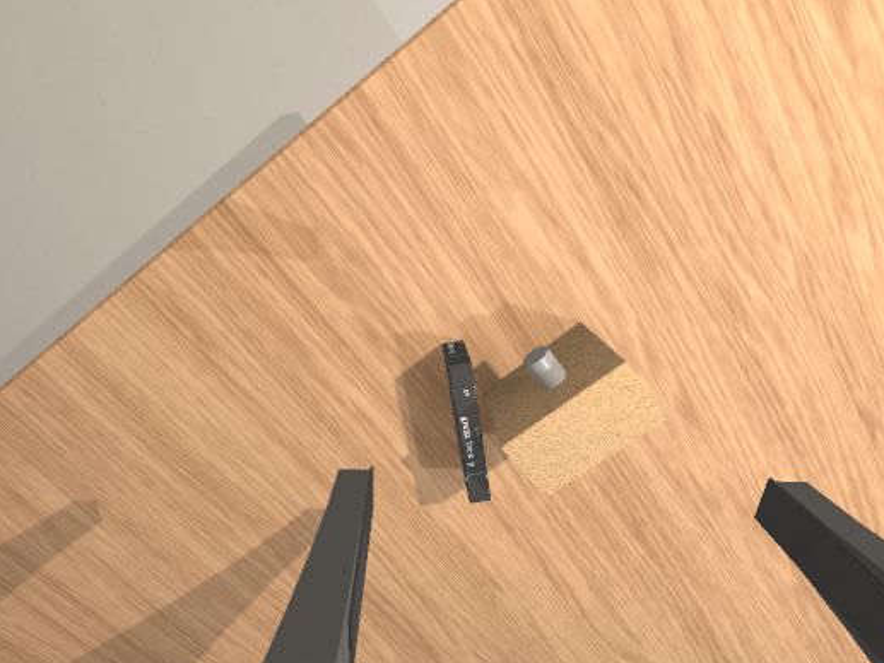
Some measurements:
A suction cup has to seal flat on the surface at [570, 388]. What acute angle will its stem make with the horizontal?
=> 2°
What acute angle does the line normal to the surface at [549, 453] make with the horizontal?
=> 90°
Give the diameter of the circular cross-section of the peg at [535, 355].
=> 1.2cm
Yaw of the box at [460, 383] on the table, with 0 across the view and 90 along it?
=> 81°
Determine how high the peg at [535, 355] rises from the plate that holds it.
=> 1.5cm
